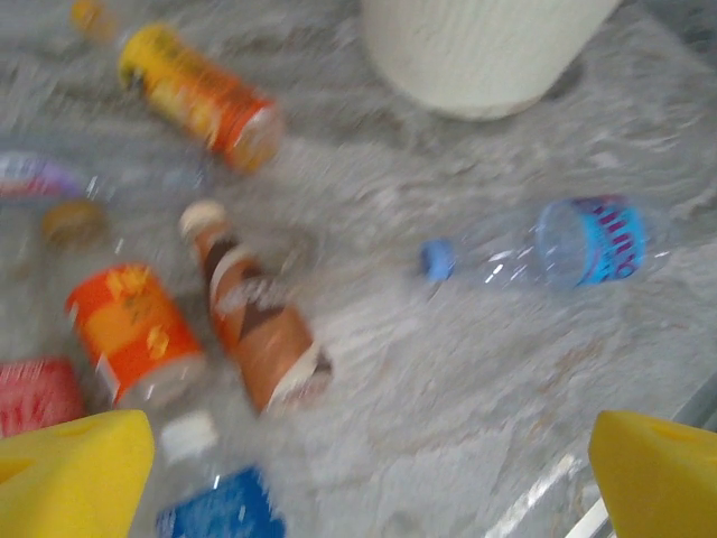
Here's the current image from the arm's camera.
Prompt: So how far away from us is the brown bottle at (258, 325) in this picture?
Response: 27.0 centimetres.

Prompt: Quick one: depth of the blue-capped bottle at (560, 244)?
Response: 33.6 centimetres.

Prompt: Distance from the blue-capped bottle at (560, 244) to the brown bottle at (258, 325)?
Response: 23.2 centimetres.

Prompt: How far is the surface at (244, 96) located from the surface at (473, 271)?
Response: 23.0 centimetres.

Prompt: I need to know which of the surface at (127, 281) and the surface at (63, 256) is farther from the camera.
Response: The surface at (63, 256).

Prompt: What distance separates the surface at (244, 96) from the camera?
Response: 33.3 centimetres.

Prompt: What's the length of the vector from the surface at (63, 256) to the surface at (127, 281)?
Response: 9.9 centimetres.

